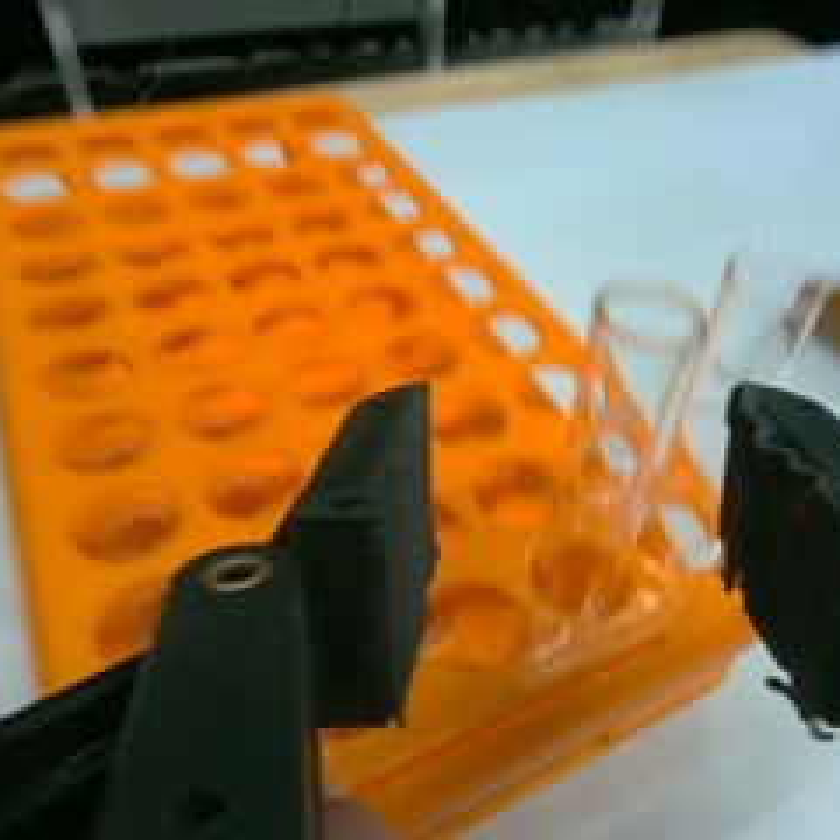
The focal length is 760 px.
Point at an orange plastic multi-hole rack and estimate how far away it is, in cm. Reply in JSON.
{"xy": [236, 274], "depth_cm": 19.5}
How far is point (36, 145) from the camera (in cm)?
23.4
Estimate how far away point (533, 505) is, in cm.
15.1
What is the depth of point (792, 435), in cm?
8.7
